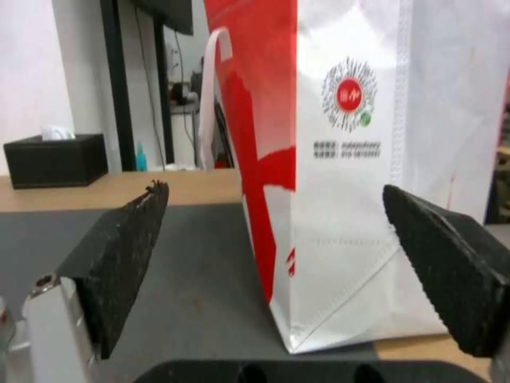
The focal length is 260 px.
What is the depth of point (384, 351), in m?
0.27
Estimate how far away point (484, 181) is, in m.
0.24
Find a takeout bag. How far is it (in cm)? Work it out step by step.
Location: (351, 97)
Opposite edges: (240, 176), (491, 176)
Size in pixels = 491 - 240 = 251 px
Real size ≈ 24.0 cm
Depth = focal length × real size / size in pixels = 260 × 24.0 / 251 = 24.9 cm
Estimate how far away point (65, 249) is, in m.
0.45
